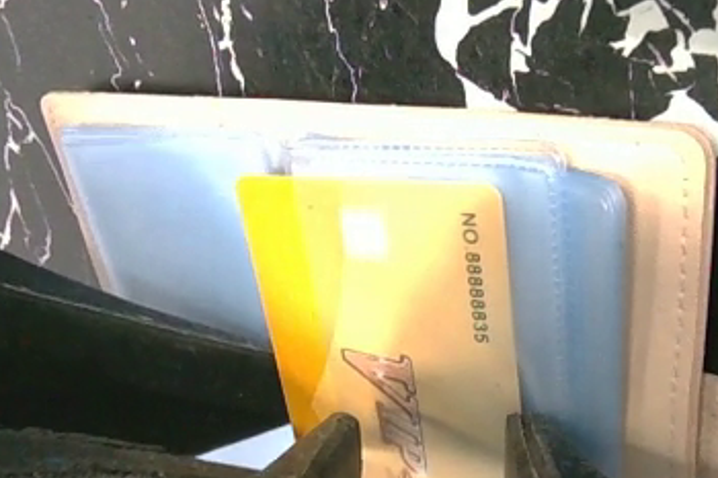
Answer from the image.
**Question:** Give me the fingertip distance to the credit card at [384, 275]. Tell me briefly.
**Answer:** My estimate: 2.9 centimeters.

